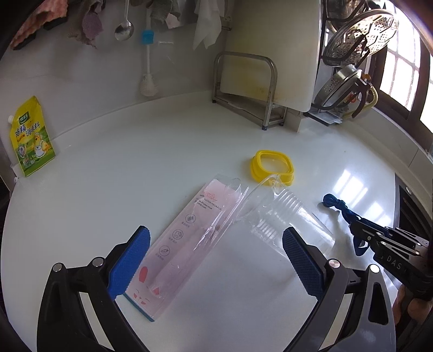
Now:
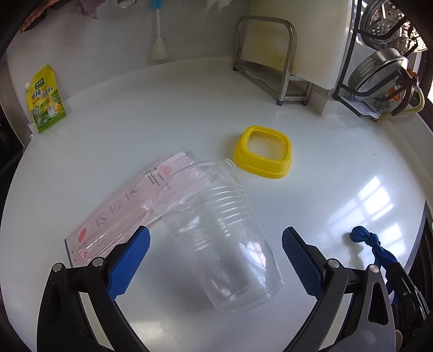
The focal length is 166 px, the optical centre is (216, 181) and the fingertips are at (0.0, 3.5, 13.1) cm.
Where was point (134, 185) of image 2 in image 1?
[188, 213]
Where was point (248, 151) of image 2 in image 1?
[265, 170]
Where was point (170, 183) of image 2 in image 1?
[219, 206]
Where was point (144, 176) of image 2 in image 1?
[194, 203]
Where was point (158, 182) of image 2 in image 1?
[210, 206]
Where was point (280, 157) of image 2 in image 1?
[286, 170]
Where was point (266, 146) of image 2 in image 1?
[273, 164]
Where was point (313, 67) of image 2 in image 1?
[293, 95]
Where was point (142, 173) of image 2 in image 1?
[191, 201]
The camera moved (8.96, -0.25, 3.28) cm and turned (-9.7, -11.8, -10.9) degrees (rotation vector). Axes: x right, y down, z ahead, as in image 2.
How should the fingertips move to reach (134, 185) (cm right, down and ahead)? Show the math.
In image 1: (188, 213)
Lens distortion: too large to triangulate
Depth ≈ 16.1 cm
Right of the camera ≈ -8.7 cm
Down from the camera ≈ 0.5 cm
Offset = (right, down, depth) − fingertips = (-8.7, 0.5, 16.1) − (0.0, 3.5, 13.1) = (-8.7, -3.0, 3.0) cm
If I closed now, would that point be between the fingertips? no
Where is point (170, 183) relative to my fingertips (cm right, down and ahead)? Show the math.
In image 1: (219, 206)
Lens distortion: small
Without the rotation = (219, 206) rotated by (9.7, 11.8, 10.9) degrees = (251, 181)
Shift in x = 251 − 170 = 81 px
Pixels from centre = 251 − 216 = 35 px
Depth = (focal length × move right − pixels from centre × move ahead) ÷ shift = (166 × 8.96 − 35 × 3.28) ÷ 81 = (1487.36 − 114.8) ÷ 81 = 1372.56 ÷ 81 = 16.9 cm
Right of the camera ≈ -4.9 cm
Down from the camera ≈ 0.2 cm
Offset = (right, down, depth) − fingertips = (-4.9, 0.2, 16.9) − (0.0, 3.5, 13.1) = (-4.9, -3.3, 3.8) cm
If I closed now, would that point be between the fingertips? no
